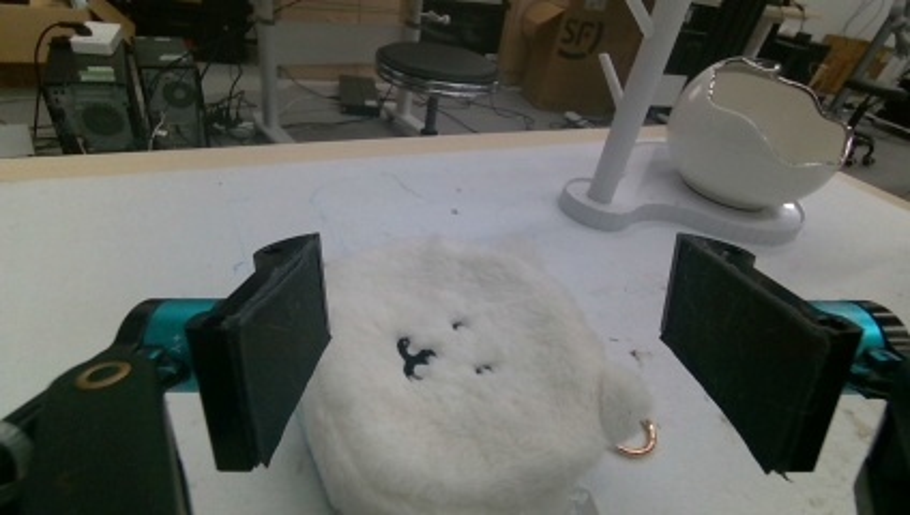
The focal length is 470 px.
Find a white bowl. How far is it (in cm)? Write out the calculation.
Pixel: (756, 142)
Opposite edges: (693, 81), (805, 193)
Apparent size = sqrt((805 - 693)^2 + (193 - 81)^2) = 158 px
Real size ≈ 12.5 cm
Distance = focal length * real size / apparent size = 470 * 12.5 / 158 = 37.2 cm
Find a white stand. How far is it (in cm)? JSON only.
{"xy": [604, 207], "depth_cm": 35.7}
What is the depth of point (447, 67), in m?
1.097
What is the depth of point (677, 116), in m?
0.394
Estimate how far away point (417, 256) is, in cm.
22.5
